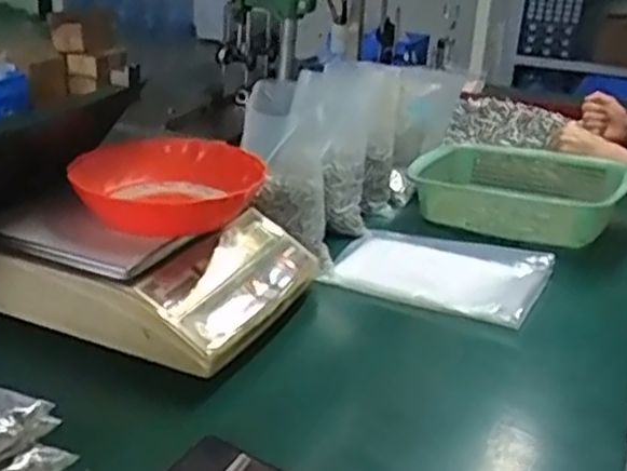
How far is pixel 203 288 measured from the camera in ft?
2.564

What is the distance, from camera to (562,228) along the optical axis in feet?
3.399

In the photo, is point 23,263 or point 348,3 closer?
point 23,263

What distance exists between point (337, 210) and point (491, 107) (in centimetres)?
66.2

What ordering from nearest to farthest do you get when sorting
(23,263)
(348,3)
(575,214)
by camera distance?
1. (23,263)
2. (575,214)
3. (348,3)

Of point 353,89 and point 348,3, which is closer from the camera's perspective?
point 353,89

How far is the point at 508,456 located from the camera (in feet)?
2.195

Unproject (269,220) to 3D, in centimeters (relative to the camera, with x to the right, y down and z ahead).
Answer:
(-5.5, -1.8, 95.0)

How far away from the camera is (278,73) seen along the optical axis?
1759 mm

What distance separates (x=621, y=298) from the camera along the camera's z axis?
97.7cm

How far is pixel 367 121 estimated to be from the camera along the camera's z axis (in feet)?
3.706

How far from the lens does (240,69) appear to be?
165.2cm

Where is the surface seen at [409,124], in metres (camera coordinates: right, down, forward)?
(0.151, -0.174, 1.216)

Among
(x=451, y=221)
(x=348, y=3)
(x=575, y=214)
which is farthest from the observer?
(x=348, y=3)

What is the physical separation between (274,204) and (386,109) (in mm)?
285

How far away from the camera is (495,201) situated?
106.9cm

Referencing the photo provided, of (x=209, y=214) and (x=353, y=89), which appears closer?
(x=209, y=214)

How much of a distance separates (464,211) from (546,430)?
456 millimetres

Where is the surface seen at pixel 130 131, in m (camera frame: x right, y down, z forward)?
(-0.348, -0.198, 1.444)

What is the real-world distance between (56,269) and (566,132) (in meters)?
0.988

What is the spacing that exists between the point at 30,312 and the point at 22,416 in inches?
10.48

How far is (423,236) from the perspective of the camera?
3.502ft

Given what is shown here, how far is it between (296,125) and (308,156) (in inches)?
2.03
